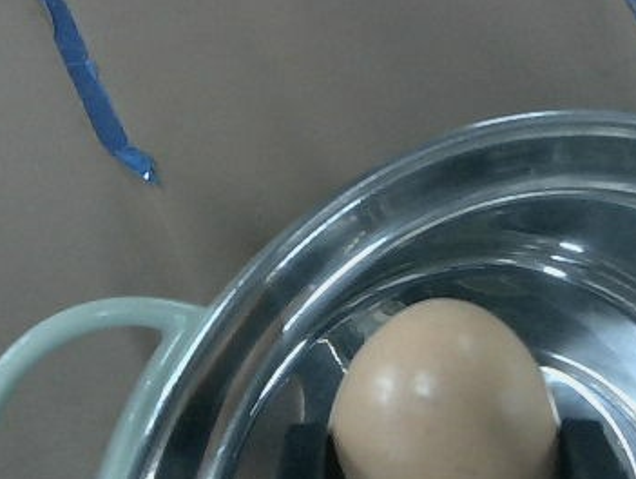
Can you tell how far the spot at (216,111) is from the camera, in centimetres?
32.8cm
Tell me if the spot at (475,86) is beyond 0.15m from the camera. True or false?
true
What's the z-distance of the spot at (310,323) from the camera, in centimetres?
20.2cm
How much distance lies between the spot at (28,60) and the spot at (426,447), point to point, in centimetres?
24.2cm
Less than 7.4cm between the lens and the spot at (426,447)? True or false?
false
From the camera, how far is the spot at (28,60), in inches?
12.7in
